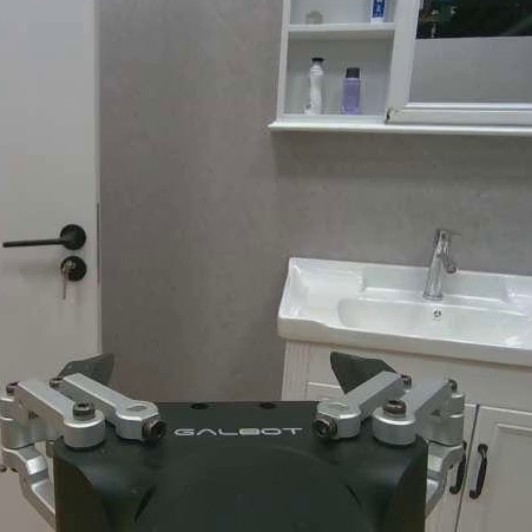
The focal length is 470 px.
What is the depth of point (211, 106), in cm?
138.2
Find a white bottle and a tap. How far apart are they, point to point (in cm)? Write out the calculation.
White bottle: pixel (313, 107), depth: about 124.0 cm
Tap: pixel (441, 263), depth: about 123.4 cm
Gap in the image plane: about 54.0 cm
Depth gap = 124.0 - 123.4 = 0.6 cm
Straight-line distance = sqrt(gap in the image plane^2 + depth gap^2) = sqrt(54.0^2 + 0.6^2) = 54.0 cm
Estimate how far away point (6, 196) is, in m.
0.93
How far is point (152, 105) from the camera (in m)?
1.42
